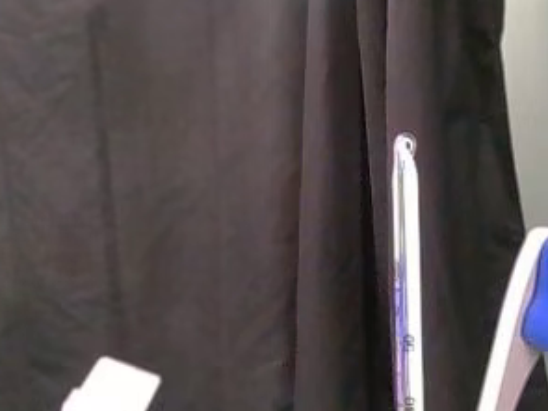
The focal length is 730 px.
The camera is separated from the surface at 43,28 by 1.250 m.
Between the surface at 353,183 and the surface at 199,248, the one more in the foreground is the surface at 353,183.
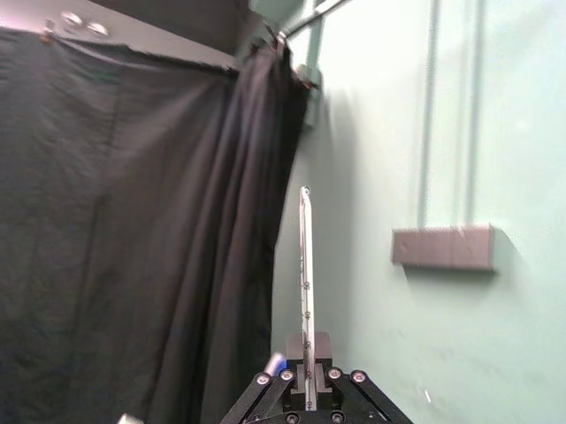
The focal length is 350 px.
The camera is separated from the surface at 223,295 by 1.028 m.
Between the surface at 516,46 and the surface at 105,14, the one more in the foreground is the surface at 516,46.
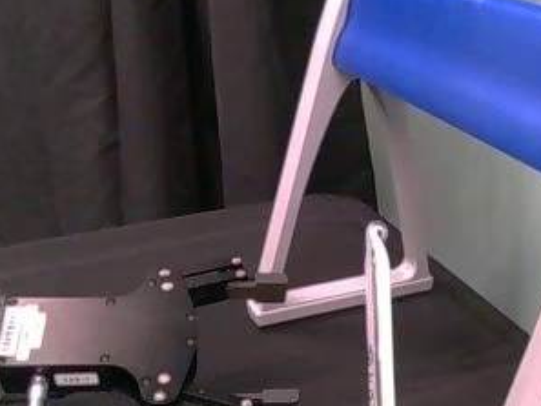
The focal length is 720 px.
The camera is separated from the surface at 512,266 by 1.020 m.
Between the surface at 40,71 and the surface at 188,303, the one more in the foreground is the surface at 188,303.
